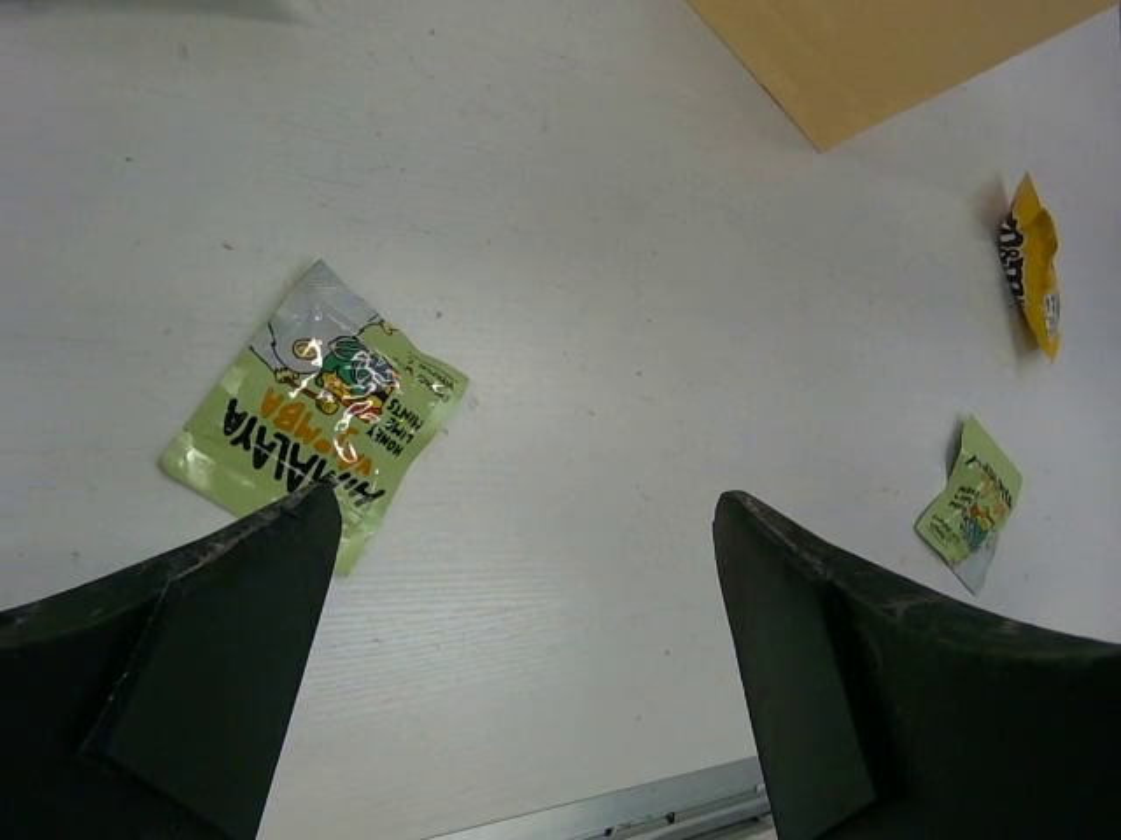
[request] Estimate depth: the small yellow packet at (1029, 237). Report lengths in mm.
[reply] 513 mm
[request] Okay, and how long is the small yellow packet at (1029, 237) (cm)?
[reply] 11.1 cm
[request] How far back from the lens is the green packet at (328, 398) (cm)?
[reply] 29.8 cm
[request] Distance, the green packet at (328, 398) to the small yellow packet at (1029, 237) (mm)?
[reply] 523 mm
